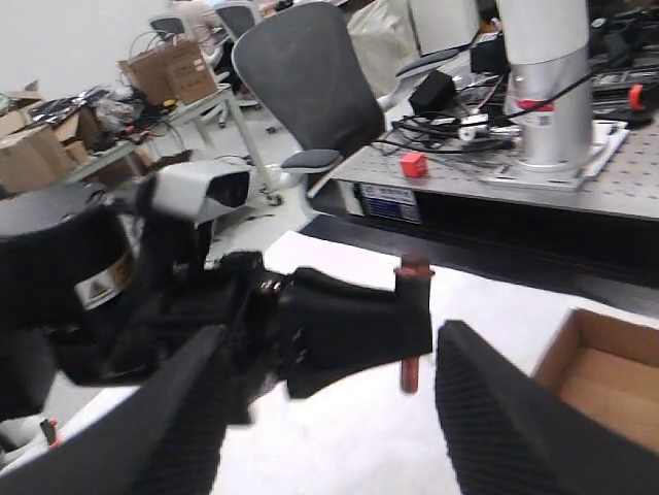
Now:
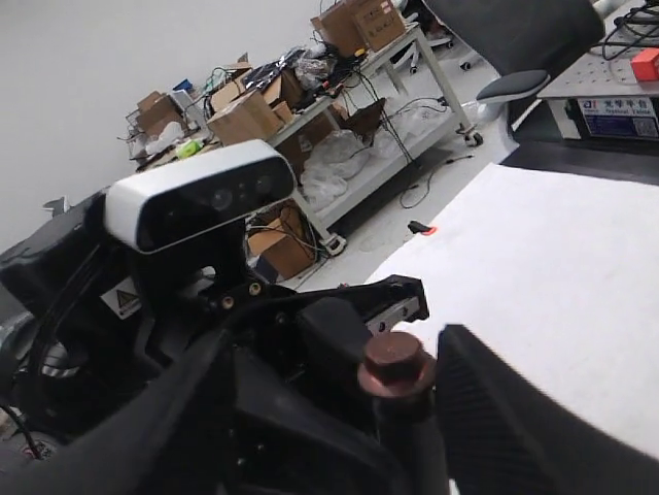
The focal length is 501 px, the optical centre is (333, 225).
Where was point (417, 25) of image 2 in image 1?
[228, 87]
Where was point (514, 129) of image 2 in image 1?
[310, 196]
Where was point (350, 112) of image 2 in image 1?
[153, 159]
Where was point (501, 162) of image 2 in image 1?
[299, 230]
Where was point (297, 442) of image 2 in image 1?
moved
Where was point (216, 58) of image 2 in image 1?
out of view
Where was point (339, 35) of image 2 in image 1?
[148, 82]
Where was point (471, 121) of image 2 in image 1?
[273, 182]
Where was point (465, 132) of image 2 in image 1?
[268, 192]
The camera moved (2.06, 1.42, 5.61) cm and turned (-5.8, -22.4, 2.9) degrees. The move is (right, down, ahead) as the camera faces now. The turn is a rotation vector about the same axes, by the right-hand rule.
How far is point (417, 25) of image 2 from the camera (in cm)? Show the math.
Same point in image 1: (228, 87)
Lens distortion: small
With the camera's turn undone = (228, 87) rotated by (5.8, 22.4, -2.9) degrees = (418, 32)
Parallax in y = 32 - 25 = 7 px, too small to triangulate
Depth: about 278.2 cm
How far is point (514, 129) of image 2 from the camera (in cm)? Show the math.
Same point in image 1: (310, 196)
Lens distortion: small
With the camera's turn undone = (310, 196) rotated by (5.8, 22.4, -2.9) degrees = (511, 137)
Parallax in y = 137 - 129 = 8 px, too small to triangulate
Depth: about 177.9 cm
